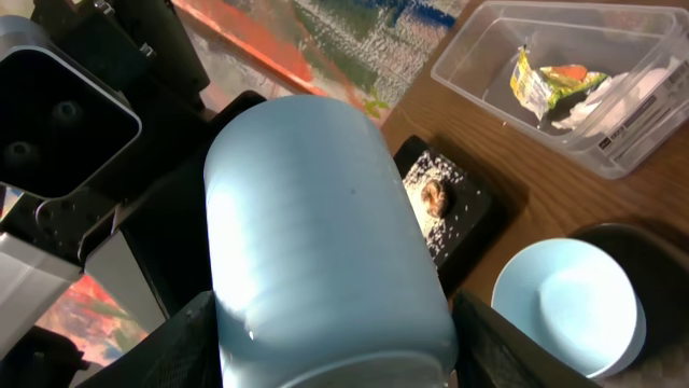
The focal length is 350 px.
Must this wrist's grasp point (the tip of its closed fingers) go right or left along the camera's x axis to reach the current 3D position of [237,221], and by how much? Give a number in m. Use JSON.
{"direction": "left", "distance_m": 0.028}

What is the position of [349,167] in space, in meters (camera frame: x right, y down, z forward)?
(0.002, -0.007, 0.094)

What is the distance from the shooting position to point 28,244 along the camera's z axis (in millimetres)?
205

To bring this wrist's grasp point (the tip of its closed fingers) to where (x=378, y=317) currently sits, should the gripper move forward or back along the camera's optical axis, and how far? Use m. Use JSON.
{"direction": "back", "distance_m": 0.018}

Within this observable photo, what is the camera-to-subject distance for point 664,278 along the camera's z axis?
276 mm

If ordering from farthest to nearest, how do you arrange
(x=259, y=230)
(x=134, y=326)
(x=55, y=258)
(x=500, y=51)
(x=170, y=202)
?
(x=134, y=326) > (x=500, y=51) > (x=55, y=258) > (x=170, y=202) > (x=259, y=230)

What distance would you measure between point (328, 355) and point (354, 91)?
31.43 inches

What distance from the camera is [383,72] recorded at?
81.4 centimetres

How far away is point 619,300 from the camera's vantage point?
0.954 feet

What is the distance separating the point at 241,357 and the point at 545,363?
0.061 meters

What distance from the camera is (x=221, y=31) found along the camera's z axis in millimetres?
720

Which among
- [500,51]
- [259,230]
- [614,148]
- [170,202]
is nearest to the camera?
[259,230]

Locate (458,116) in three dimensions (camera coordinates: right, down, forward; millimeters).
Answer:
(205, -132, 613)

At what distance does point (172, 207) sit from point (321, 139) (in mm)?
76

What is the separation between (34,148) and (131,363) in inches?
3.47

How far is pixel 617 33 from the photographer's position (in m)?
0.338

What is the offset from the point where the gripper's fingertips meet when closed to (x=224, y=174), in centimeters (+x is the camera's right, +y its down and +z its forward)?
(-3.5, -4.0, 1.0)

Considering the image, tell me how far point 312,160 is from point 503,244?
39.0 cm

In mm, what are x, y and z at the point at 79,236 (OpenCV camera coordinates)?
(-156, 26, 205)

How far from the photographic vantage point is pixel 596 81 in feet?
1.269

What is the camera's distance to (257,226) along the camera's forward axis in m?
0.091

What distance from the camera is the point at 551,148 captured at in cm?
41.8

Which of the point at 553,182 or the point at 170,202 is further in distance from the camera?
the point at 553,182

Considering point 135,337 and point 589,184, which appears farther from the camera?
point 135,337

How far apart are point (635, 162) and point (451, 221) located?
8.86 inches

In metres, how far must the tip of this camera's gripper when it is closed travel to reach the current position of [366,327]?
0.021

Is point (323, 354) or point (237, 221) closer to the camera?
point (323, 354)
